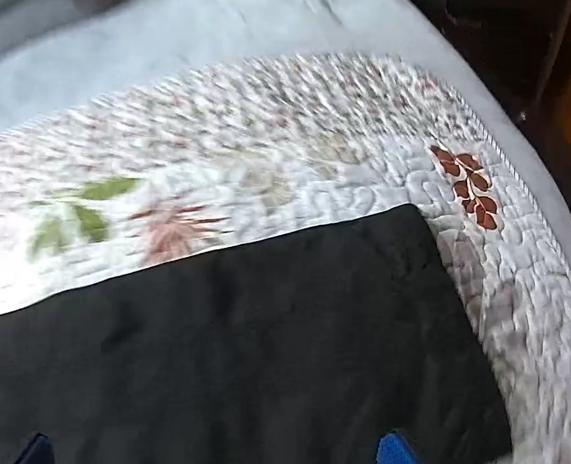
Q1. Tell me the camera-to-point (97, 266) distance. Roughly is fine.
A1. Looking through the camera, point (97, 266) is about 306 millimeters away.

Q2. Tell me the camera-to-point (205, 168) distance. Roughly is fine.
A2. Looking through the camera, point (205, 168) is about 361 millimeters away.

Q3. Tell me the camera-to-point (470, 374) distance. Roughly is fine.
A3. Looking through the camera, point (470, 374) is about 252 millimeters away.

